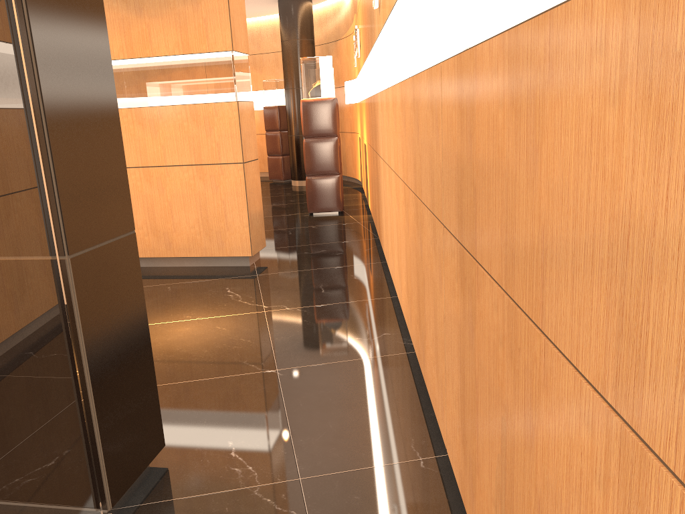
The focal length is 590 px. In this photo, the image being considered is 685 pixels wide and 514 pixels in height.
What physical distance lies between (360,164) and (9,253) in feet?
29.0

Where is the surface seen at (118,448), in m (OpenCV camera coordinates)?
(-0.77, 0.66, 2.05)

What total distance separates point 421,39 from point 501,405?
1506 mm

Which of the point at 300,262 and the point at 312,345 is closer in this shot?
the point at 312,345

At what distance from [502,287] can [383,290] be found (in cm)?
322

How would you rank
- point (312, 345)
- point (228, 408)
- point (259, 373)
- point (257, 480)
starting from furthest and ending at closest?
1. point (312, 345)
2. point (259, 373)
3. point (228, 408)
4. point (257, 480)

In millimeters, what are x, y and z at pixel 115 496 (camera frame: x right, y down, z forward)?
(-777, 820, 2029)

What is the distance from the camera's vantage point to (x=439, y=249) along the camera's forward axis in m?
2.06

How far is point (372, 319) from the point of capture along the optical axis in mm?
3841

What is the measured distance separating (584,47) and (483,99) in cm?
55

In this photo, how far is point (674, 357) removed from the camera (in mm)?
596

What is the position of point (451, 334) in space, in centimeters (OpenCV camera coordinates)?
(35, 25, 192)

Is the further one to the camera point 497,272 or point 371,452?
point 371,452

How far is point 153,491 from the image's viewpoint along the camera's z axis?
7.15 feet

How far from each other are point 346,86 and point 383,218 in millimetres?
6541

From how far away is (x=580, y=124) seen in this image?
0.80m

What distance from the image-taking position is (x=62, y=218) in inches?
69.8

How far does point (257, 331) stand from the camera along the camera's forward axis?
3.74m

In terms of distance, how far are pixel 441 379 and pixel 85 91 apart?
156cm

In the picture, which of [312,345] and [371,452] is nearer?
[371,452]

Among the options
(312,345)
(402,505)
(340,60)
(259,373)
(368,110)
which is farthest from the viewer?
(340,60)

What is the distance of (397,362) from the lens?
10.4 feet

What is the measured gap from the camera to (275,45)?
40.6 feet
